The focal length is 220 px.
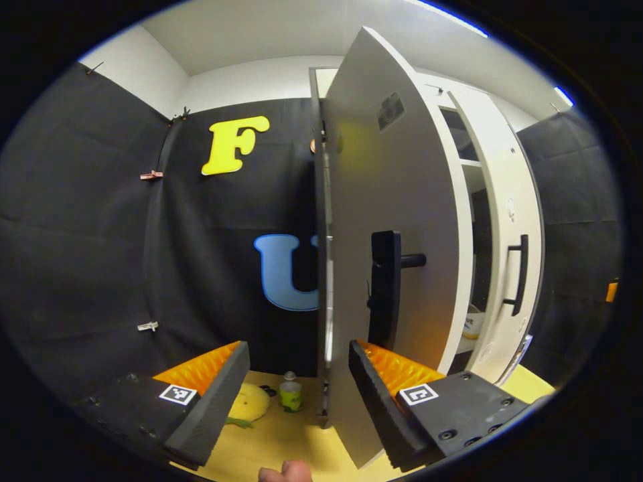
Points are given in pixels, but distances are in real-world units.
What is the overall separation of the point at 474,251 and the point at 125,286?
1253 millimetres

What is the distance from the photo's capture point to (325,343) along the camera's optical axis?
0.346 meters

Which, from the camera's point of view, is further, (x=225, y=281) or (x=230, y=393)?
(x=225, y=281)

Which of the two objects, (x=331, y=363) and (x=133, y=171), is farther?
(x=133, y=171)

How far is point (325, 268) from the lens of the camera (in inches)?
14.07

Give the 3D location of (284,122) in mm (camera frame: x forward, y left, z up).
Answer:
(814, 148, 602)

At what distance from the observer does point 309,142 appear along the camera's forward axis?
81.6cm

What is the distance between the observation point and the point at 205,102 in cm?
79.7

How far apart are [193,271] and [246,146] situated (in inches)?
24.94

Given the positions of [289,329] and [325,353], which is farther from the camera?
[289,329]

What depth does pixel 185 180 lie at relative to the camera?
0.752 m

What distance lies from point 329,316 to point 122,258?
768mm

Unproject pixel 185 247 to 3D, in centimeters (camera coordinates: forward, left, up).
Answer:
(73.2, 54.2, -2.8)

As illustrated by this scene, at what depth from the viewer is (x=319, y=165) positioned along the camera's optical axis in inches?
14.43

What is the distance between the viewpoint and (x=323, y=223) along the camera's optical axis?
1.185 ft

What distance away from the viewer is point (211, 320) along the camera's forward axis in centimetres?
72.1

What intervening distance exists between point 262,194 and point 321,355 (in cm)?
66.6

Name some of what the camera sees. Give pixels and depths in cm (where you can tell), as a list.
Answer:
- small bottle (291, 395): 46.9 cm
- door handle (385, 288)
